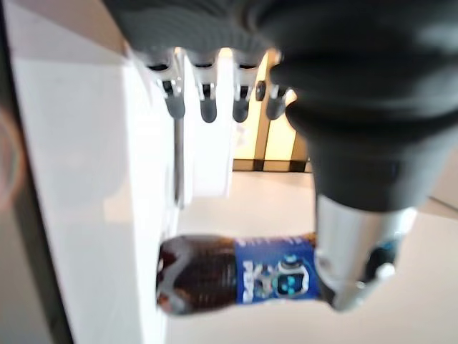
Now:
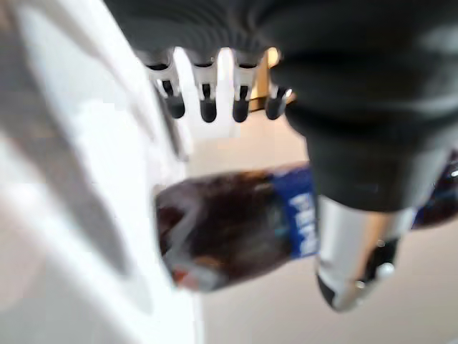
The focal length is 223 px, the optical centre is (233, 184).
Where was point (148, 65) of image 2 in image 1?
on the gripper
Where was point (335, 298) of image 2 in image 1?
on the gripper
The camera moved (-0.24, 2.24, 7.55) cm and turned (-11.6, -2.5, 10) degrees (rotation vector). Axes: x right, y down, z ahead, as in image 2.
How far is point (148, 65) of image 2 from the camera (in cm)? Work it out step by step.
Match in image 1: it moves with the camera, so can't triangulate
Depth ≈ 11.0 cm
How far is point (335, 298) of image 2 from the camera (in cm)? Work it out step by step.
Match in image 1: it moves with the camera, so can't triangulate
Depth ≈ 10.7 cm
